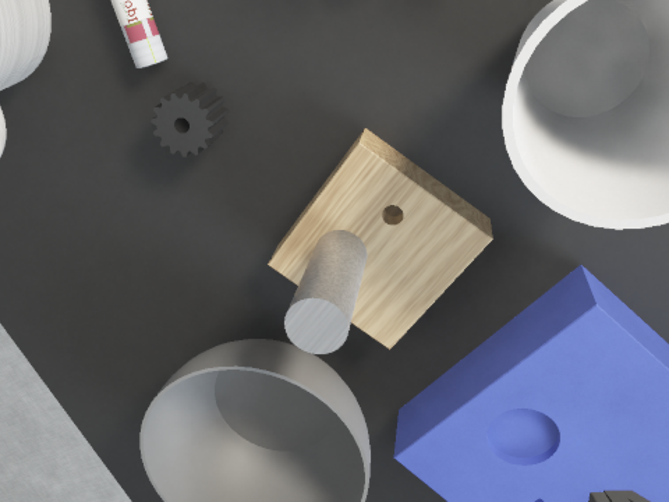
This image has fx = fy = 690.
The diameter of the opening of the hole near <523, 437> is 32 millimeters.
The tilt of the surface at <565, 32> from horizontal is 0°.
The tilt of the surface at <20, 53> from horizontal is 87°.
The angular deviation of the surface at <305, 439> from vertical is 89°.
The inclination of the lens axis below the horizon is 64°.
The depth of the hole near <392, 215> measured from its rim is 11 millimeters.
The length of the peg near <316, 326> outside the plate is 63 millimeters.
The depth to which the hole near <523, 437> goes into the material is 5 millimeters.
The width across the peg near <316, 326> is 23 millimeters.
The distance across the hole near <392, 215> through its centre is 9 millimeters.
